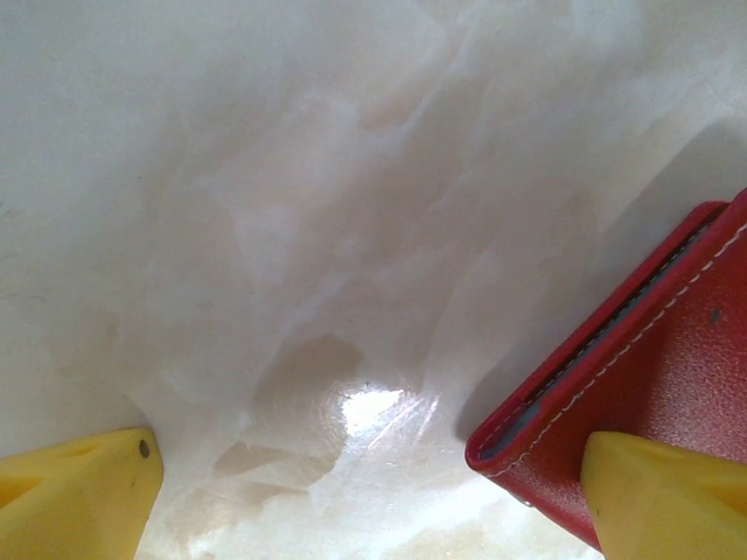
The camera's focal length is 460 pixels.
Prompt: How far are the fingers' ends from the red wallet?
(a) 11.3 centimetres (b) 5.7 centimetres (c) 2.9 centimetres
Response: b

